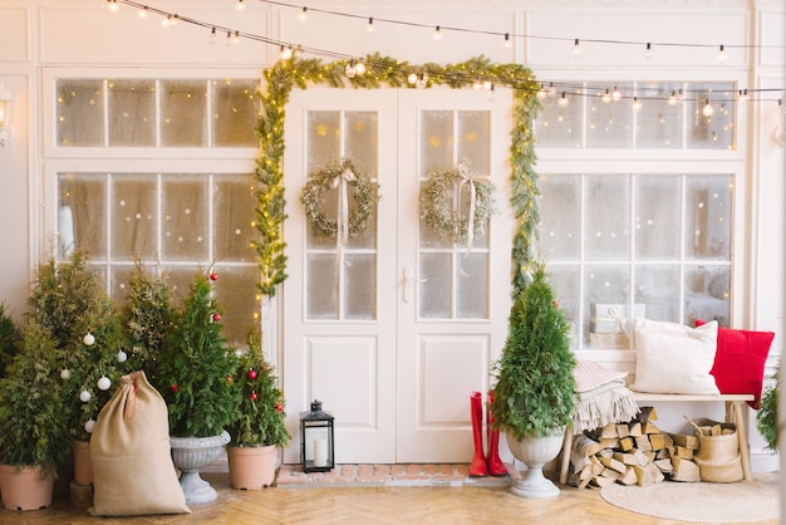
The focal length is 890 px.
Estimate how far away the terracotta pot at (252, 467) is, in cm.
530.1
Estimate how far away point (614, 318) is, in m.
5.80
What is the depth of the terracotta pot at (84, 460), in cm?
501.2
